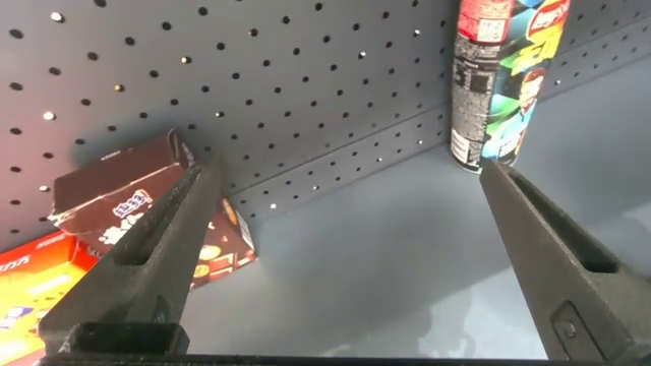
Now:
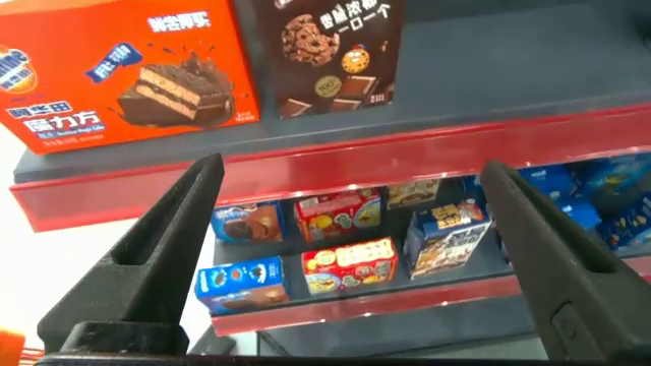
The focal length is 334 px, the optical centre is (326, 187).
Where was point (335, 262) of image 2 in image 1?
out of view
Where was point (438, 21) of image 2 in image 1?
[361, 331]
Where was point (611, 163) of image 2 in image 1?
hidden
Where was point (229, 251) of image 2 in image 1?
out of view
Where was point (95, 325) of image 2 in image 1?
on the gripper
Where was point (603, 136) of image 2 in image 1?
out of view
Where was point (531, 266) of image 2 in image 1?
on the gripper
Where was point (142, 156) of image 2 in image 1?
out of view
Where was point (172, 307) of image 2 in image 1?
on the gripper
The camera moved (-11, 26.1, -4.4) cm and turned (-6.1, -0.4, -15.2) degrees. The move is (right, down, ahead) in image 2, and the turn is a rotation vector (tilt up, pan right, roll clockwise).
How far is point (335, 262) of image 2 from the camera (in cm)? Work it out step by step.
In image 1: out of view, so can't triangulate
Estimated depth: about 52.2 cm
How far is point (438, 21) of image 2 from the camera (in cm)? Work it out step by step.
In image 1: (361, 331)
Lens distortion: small
Corrected for the turn = (361, 331) rotated by (6.1, 0.4, 15.2) degrees = (329, 295)
Disparity in y = 295 - 21 = 274 px
Pixels from centre = 295 - 187 = 108 px
Depth = (focal length * move down - pixels from centre * move ahead) / disparity = (334 * 26.1 - 108 * (-4.4)) / 274 = (8717.4 - (-475.2)) / 274 = 9192.6 / 274 = 33.5 cm
